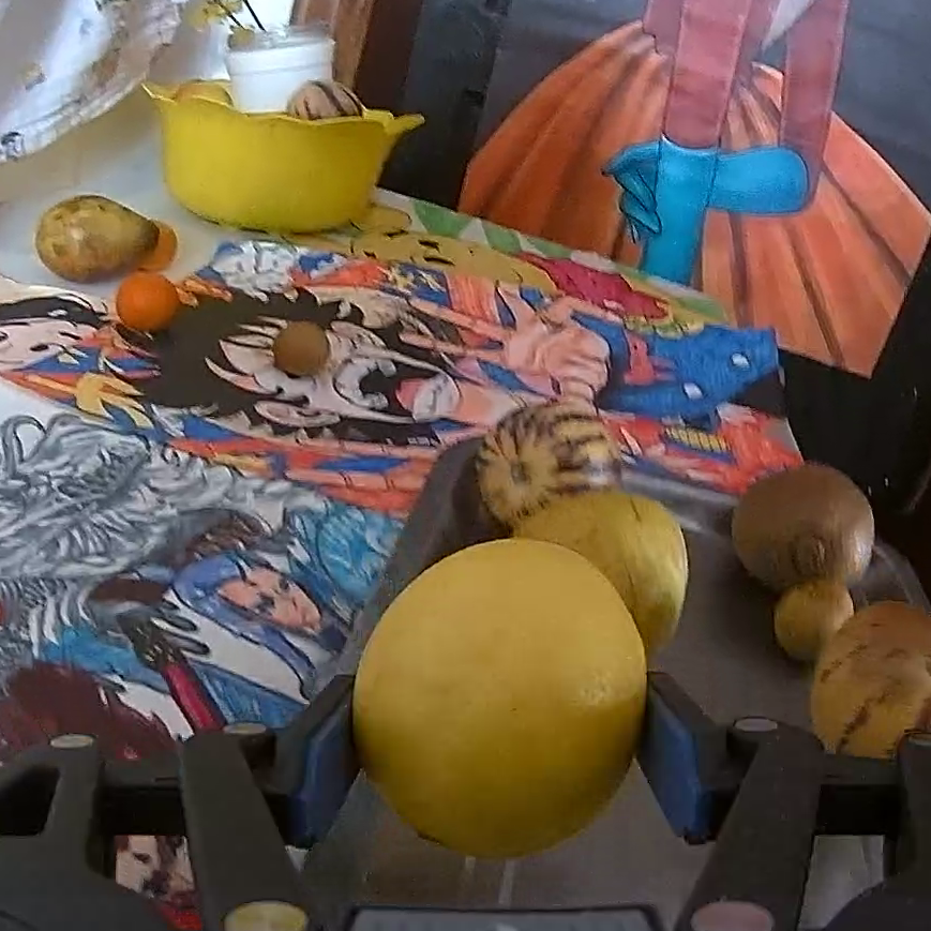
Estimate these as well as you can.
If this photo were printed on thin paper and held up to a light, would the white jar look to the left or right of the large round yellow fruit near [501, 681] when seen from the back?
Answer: right
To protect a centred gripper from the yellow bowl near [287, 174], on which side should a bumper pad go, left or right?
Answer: left
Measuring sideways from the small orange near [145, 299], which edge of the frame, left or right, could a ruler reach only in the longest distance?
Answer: right
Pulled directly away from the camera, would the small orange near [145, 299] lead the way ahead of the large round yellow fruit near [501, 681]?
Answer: yes
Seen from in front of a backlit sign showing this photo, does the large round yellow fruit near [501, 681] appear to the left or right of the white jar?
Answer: right
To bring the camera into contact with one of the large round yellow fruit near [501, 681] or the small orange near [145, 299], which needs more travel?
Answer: the small orange
